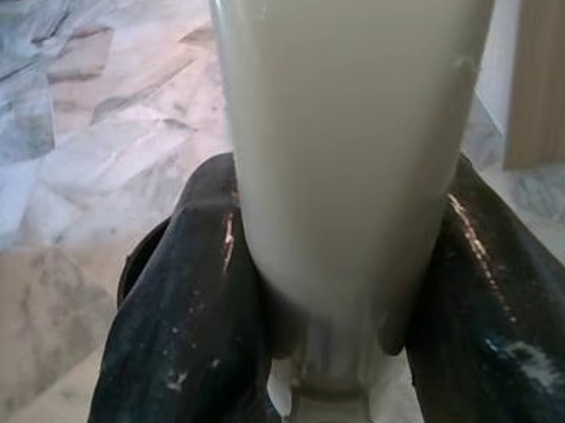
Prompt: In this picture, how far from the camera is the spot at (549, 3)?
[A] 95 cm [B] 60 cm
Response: [A] 95 cm

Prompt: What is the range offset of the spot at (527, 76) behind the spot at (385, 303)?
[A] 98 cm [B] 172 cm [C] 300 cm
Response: [A] 98 cm

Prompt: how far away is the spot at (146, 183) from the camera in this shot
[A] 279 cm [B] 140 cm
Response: [B] 140 cm

